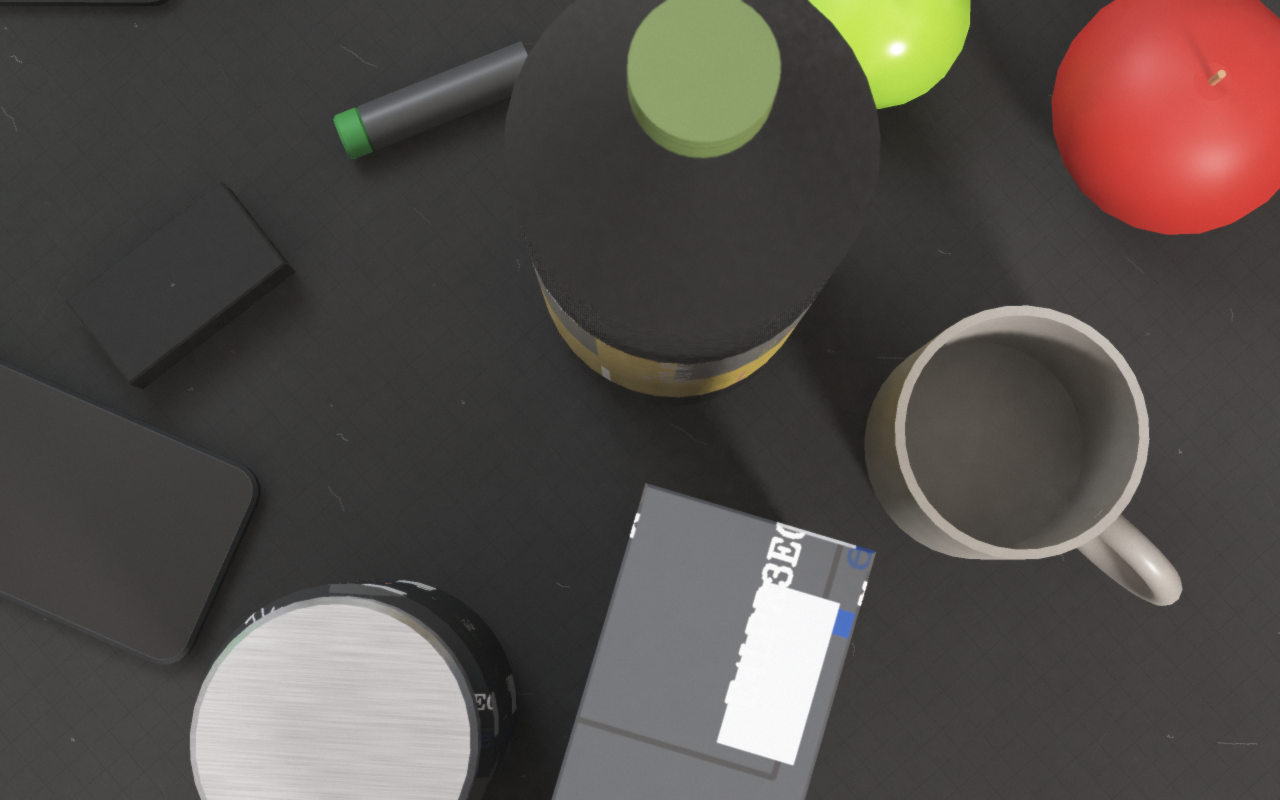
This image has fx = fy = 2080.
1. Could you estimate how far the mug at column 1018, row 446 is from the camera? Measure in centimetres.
70.9 centimeters
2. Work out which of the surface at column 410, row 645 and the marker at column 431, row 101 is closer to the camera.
The surface at column 410, row 645
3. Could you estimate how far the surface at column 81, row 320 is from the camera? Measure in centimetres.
69.4 centimeters
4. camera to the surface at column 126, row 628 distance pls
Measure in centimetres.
69.8 centimeters
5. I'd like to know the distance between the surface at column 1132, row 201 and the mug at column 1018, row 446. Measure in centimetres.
9.5 centimeters
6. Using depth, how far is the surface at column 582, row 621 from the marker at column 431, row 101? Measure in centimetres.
18.4 centimeters
